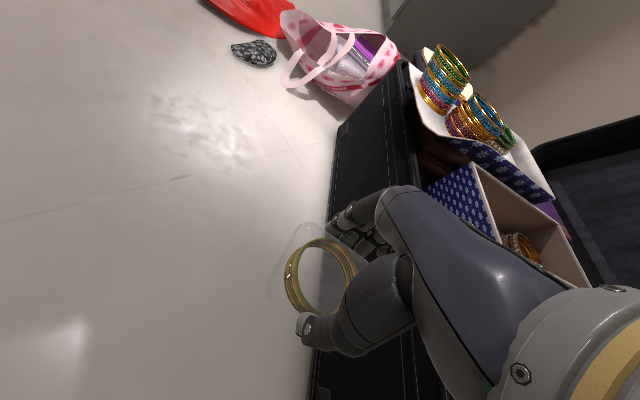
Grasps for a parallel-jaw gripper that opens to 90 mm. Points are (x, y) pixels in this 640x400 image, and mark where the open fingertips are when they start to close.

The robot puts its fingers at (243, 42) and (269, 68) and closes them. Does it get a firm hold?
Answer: Yes

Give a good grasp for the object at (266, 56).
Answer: [[245, 40], [266, 68]]

